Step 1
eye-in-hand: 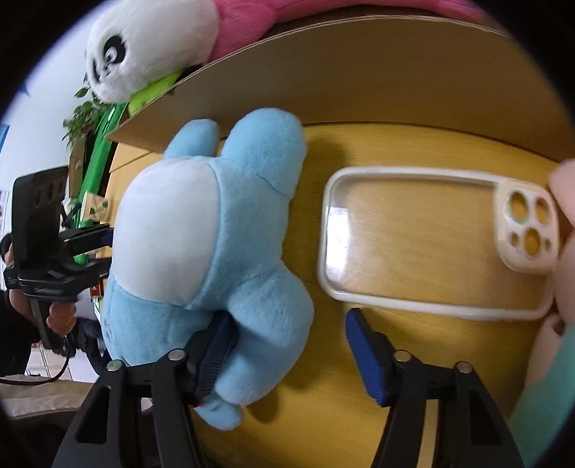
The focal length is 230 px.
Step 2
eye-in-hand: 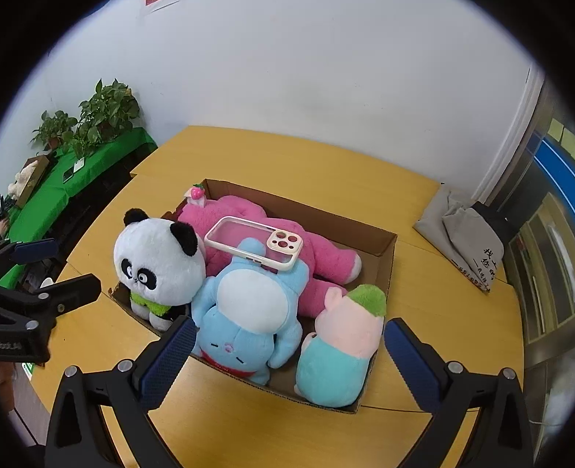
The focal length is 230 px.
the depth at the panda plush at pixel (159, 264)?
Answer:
Around 27.4 cm.
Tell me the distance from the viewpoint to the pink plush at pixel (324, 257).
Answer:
Around 40.2 cm.
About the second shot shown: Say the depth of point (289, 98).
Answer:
Around 72.4 cm.
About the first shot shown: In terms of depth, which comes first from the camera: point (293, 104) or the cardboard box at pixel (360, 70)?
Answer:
The cardboard box at pixel (360, 70).
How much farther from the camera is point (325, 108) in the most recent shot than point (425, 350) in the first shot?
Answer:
61.8 cm.
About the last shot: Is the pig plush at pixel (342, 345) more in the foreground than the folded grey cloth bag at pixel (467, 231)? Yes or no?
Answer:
Yes.
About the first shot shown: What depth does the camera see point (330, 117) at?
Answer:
Around 13.9 cm.
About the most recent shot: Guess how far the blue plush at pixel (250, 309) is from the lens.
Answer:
Around 28.0 cm.
